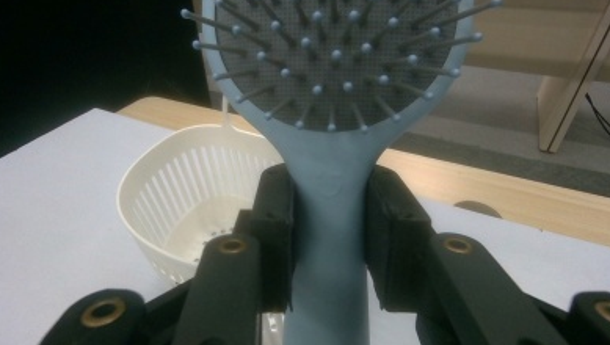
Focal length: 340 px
1. Length of the straight line joining the point at [363, 187] and the basket at [182, 198]?
[A] 22 centimeters
[B] 40 centimeters
[C] 70 centimeters
A
2. Length of the straight line joining the point at [551, 80] and the hairbrush at [330, 137]?
[A] 47 centimeters
[B] 98 centimeters
[C] 201 centimeters
[D] 415 centimeters
C
3. Length of the straight line joining the point at [118, 141] and the point at [181, 187]?
[A] 12 centimeters
[B] 6 centimeters
[C] 46 centimeters
[D] 23 centimeters
D
